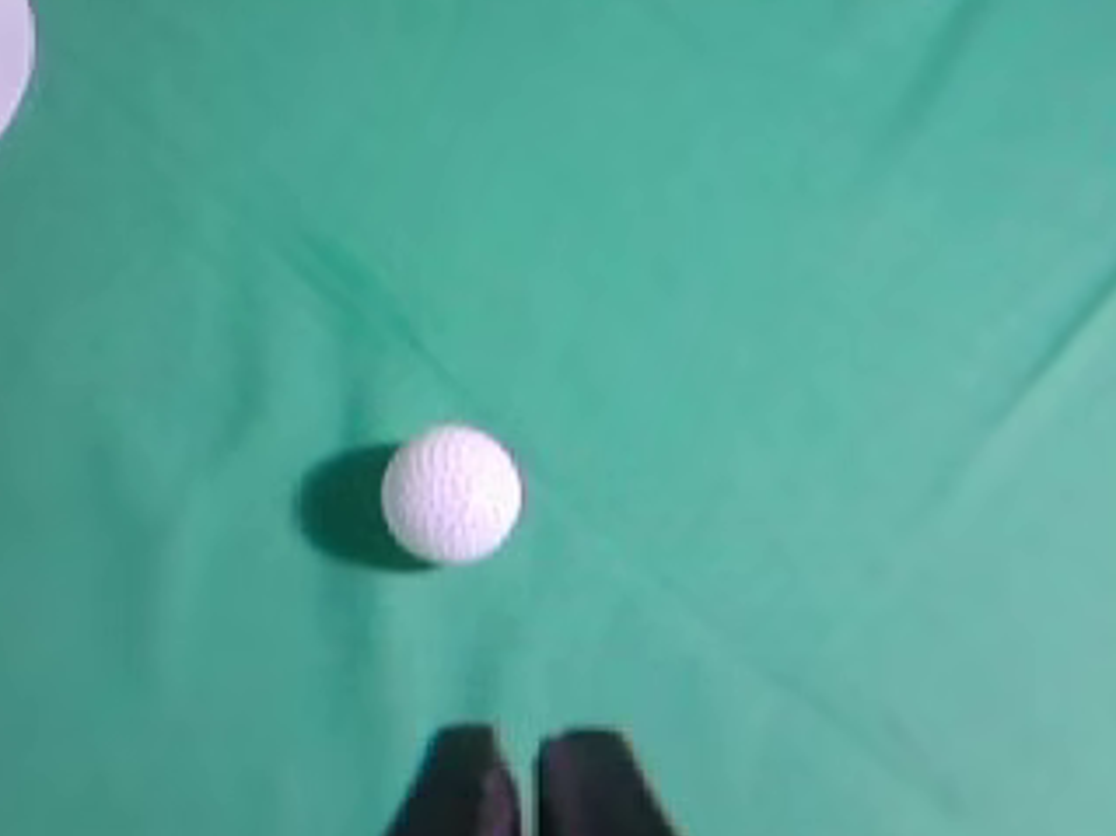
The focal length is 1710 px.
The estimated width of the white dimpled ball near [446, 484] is 1.5in.
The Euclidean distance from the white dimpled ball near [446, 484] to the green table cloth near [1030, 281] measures 8.1in.
